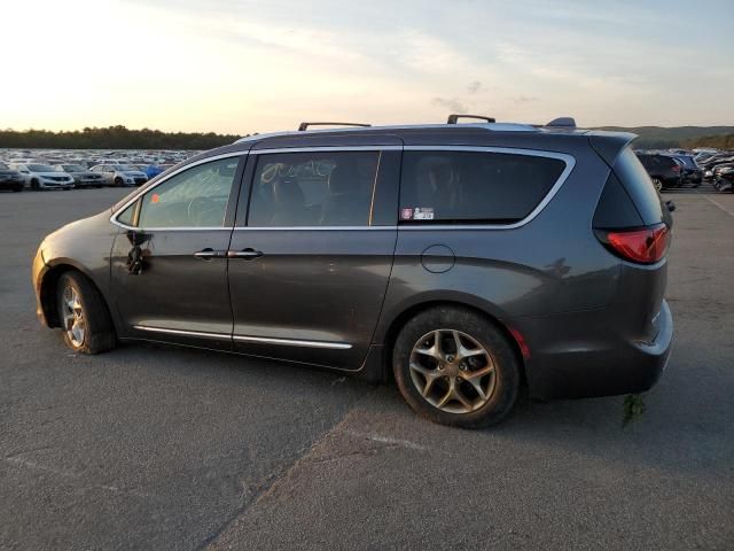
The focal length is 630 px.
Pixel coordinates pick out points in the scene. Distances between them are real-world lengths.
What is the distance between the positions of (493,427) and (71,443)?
2.44 m

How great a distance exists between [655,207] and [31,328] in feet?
17.9

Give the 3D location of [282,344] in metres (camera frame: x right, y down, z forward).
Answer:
(-0.57, 0.47, 4.21)

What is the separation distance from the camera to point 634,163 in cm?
378

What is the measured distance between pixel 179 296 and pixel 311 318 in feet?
3.69

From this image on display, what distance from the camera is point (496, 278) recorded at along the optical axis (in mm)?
3516

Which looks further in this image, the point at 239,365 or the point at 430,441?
the point at 239,365

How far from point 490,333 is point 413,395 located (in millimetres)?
640

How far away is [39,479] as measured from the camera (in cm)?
319

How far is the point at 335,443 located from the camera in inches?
141

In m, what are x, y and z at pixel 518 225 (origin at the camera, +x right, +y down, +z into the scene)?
(0.85, -0.28, 3.51)

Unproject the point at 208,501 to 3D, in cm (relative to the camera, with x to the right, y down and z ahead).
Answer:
(-76, 108, 299)

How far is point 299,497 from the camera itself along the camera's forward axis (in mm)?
3014

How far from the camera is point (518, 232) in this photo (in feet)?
11.5

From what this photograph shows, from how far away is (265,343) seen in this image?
14.0 feet

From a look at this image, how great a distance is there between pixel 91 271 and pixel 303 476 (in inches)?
109

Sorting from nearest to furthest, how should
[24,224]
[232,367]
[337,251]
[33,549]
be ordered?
[33,549], [337,251], [232,367], [24,224]

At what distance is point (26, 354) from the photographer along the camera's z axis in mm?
5168

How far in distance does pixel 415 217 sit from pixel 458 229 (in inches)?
11.1

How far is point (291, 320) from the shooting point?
13.7 ft

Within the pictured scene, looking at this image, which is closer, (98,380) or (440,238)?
(440,238)

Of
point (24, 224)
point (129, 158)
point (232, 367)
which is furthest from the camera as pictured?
point (129, 158)

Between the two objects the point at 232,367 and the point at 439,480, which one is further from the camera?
the point at 232,367
